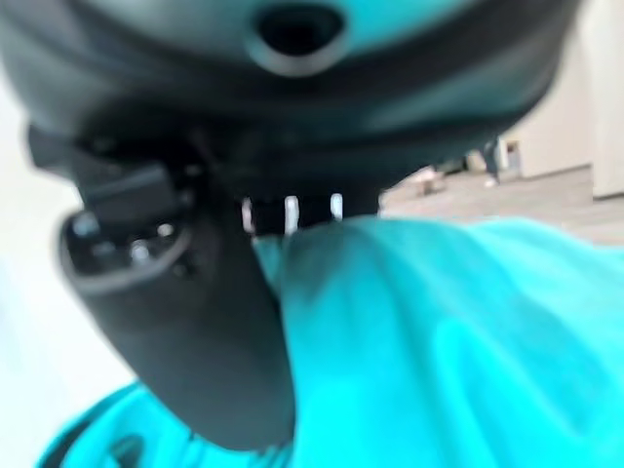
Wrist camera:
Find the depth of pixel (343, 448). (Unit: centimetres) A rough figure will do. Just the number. 7
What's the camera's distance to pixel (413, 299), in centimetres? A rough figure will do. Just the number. 9
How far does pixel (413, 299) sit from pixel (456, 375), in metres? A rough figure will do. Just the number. 0.02
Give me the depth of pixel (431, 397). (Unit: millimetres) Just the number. 76
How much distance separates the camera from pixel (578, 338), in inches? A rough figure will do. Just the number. 4
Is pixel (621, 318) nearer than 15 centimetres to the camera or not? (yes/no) yes
